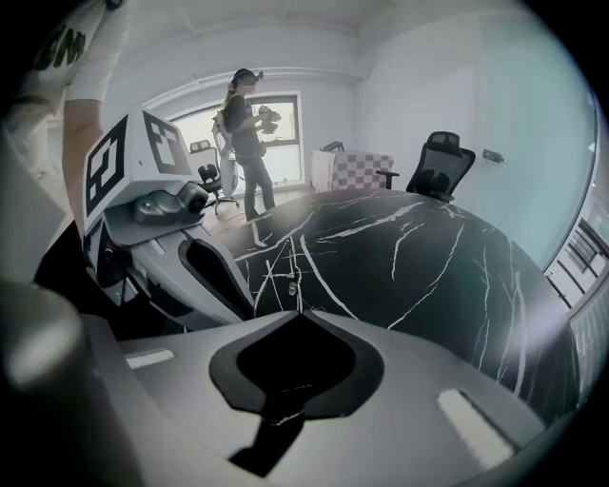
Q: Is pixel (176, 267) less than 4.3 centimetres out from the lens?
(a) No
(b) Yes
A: (a) No
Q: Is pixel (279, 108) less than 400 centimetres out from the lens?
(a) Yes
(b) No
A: (a) Yes
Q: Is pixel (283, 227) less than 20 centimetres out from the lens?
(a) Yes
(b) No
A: (b) No
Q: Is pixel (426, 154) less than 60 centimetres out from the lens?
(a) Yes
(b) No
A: (b) No
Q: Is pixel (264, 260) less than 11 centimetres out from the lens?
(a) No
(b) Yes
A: (a) No
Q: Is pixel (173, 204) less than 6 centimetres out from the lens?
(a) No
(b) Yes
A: (a) No
